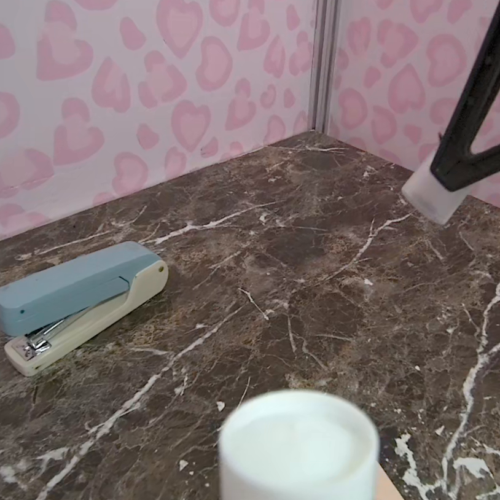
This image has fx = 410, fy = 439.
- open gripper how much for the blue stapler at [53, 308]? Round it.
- 3 in
